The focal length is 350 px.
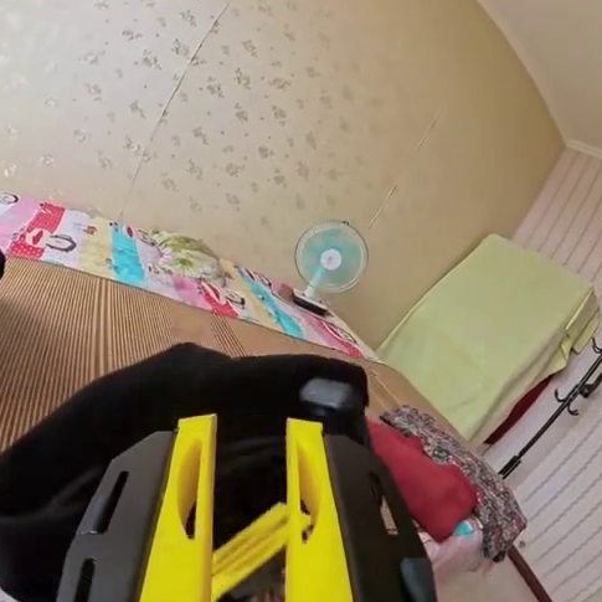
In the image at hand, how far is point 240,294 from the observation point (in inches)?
57.52

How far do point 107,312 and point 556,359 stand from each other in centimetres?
249.1

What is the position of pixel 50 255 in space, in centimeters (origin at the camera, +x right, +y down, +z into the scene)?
(-70.9, -18.9, 88.3)

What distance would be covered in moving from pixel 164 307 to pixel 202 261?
0.566 m

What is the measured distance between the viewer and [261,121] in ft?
5.629

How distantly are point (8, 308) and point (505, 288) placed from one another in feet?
8.427

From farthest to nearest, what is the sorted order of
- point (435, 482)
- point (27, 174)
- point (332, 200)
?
point (332, 200) > point (27, 174) > point (435, 482)

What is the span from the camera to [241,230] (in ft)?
6.104

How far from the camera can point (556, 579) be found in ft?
4.994

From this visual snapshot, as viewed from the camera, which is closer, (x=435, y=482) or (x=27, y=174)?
(x=435, y=482)

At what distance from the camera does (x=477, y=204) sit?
2.467 meters

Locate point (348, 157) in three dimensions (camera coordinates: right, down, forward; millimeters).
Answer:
(270, -820, 1968)

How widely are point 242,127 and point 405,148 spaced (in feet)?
3.198

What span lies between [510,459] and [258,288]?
197.7 centimetres

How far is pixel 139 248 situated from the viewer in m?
1.352

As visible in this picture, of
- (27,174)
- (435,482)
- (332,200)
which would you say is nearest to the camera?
(435,482)

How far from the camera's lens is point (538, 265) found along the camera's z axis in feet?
7.153

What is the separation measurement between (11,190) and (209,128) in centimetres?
94.5

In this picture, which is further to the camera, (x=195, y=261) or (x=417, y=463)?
(x=195, y=261)

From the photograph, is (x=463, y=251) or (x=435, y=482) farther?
(x=463, y=251)

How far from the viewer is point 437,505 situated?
0.626 meters

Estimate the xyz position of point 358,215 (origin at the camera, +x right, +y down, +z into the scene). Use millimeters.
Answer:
(336, -517, 2119)

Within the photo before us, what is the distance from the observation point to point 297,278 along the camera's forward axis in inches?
82.12
